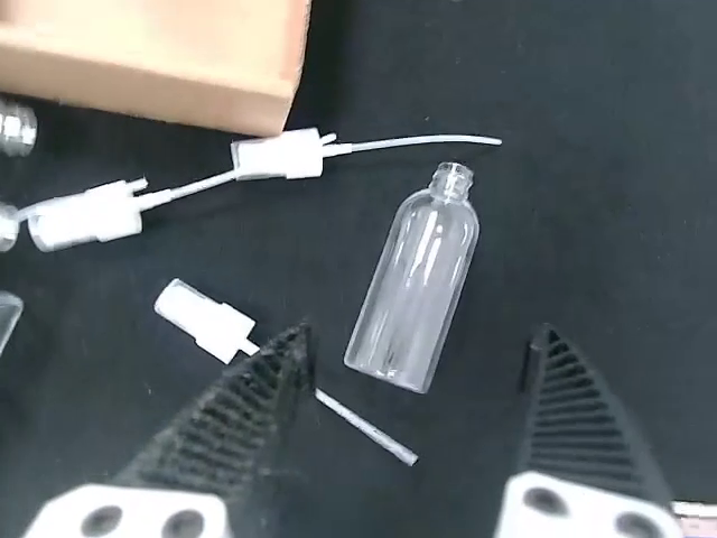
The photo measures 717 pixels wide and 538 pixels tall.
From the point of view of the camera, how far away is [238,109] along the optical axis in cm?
20.9

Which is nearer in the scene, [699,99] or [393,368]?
[393,368]

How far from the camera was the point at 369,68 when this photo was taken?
26.9cm

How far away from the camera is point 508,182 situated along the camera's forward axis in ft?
0.929

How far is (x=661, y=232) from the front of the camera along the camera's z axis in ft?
0.994

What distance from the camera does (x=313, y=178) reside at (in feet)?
0.846

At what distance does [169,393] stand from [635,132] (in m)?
0.296

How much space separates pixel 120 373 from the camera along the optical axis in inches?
9.06

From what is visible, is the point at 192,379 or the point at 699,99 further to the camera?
the point at 699,99

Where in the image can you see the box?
(168,56)

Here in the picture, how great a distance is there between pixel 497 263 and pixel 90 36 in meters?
0.230

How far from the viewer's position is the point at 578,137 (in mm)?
295

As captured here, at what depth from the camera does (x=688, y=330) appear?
30.2cm

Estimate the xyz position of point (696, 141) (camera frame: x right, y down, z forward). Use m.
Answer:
(0.212, -0.075, 0.314)

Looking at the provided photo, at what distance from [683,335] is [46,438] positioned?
339 millimetres

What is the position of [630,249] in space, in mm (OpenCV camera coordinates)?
(161, -8, 297)

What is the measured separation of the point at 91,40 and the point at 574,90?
25.7cm
